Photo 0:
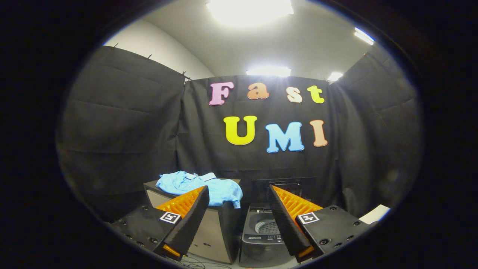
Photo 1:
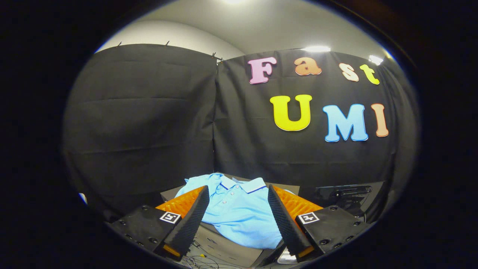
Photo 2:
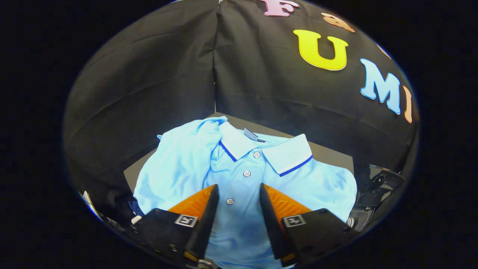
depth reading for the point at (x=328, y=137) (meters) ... 0.65
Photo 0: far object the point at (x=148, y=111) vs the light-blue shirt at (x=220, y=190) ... point at (x=148, y=111)
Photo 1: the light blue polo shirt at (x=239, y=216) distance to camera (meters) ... 0.21
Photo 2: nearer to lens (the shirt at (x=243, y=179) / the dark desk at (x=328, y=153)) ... shirt
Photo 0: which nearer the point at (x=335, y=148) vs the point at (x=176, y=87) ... point at (x=335, y=148)
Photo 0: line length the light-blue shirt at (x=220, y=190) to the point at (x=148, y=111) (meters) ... 0.95
